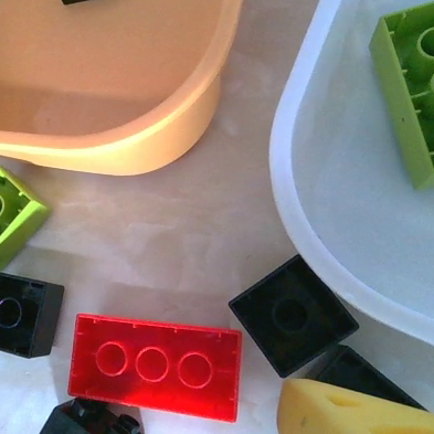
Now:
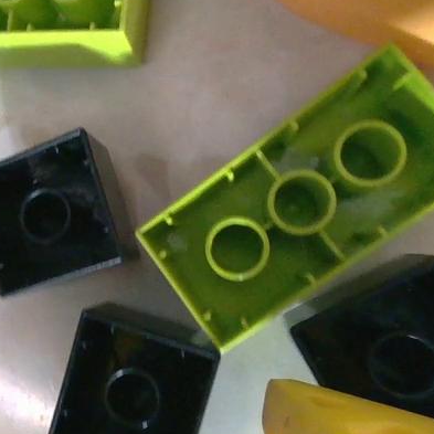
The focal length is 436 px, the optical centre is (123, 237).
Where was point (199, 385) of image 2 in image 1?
out of view
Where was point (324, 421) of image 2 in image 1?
on the gripper
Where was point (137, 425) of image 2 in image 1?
out of view
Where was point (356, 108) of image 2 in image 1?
[0, 187]
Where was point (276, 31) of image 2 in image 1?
out of view
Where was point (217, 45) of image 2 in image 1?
out of view
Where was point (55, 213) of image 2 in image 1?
out of view
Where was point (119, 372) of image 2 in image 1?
out of view
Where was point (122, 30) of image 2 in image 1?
out of view
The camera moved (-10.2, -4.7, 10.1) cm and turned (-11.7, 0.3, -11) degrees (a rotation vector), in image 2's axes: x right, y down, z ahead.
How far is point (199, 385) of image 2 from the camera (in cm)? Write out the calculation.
Same point in image 1: out of view, so can't triangulate
Estimated depth ≈ 9.0 cm
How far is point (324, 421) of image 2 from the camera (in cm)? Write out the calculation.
Same point in image 1: it moves with the camera, so can't triangulate
Estimated depth ≈ 7.1 cm
